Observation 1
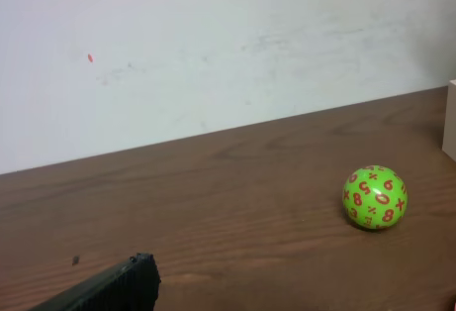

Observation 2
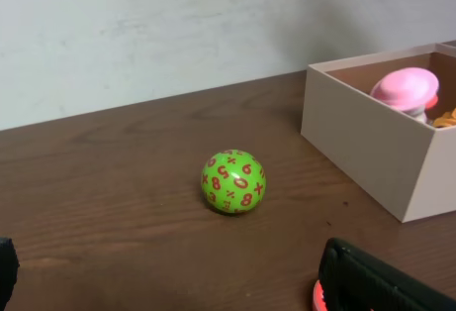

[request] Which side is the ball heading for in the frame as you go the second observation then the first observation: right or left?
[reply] Right
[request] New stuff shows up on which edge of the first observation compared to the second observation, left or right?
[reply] Left
